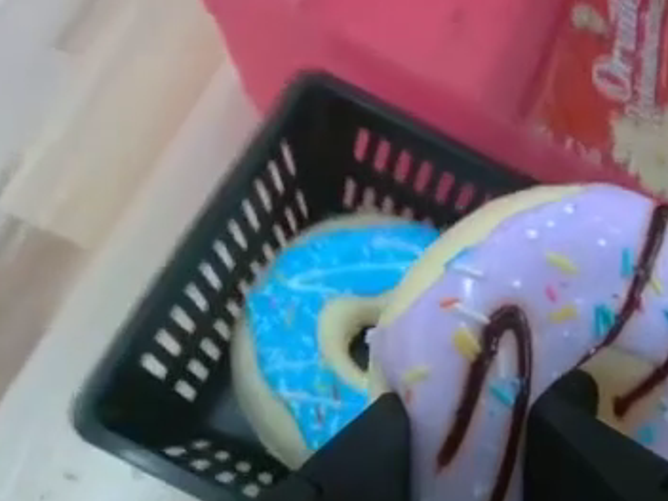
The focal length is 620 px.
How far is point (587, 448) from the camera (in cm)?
8.1
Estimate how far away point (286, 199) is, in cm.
18.2
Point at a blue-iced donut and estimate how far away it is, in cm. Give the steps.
Pixel: (314, 305)
Endpoints: (266, 446), (362, 218)
Size in the image = √((362 − 266)² + (446 − 218)²) = 247 px
Actual size ≈ 7.2 cm
Distance from the camera = focal length × actual size ÷ size in the image = 620 × 7.2 ÷ 247 = 18.1 cm
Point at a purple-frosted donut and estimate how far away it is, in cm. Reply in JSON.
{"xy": [581, 275], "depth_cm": 9.7}
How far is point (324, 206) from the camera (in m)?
0.20
